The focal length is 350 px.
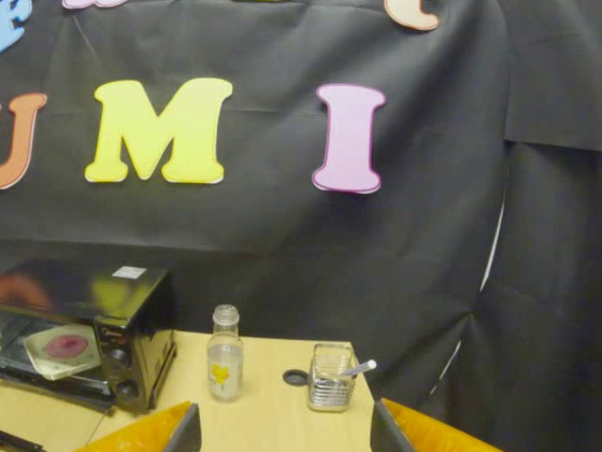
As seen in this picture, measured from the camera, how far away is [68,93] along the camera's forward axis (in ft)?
2.222

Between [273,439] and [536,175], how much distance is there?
887 millimetres

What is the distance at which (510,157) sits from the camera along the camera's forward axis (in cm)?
84.6

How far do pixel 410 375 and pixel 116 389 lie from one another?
0.839 metres

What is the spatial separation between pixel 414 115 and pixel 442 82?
0.159 m

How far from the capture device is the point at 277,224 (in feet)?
2.700

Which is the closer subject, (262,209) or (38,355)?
(38,355)

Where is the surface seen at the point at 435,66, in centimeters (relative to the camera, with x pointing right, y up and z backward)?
(36.9, 51.0, -80.2)

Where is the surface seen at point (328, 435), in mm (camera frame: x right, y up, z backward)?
(49, -363, -442)

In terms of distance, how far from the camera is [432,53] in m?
0.795

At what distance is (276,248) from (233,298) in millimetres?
182

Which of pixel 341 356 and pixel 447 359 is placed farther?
pixel 447 359

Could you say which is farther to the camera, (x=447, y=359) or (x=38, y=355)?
(x=447, y=359)

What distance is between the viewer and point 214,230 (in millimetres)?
810

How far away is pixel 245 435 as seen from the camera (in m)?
0.424

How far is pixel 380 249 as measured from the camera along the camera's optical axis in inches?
33.74

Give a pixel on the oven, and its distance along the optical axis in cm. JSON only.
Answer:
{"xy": [128, 295], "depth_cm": 48.1}

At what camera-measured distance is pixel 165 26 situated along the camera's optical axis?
2.356ft
